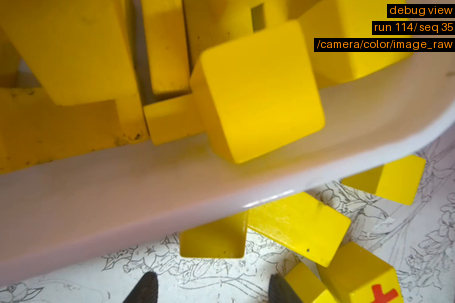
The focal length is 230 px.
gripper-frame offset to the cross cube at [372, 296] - 0.083 meters right / 0.027 meters down / 0.014 meters forward.
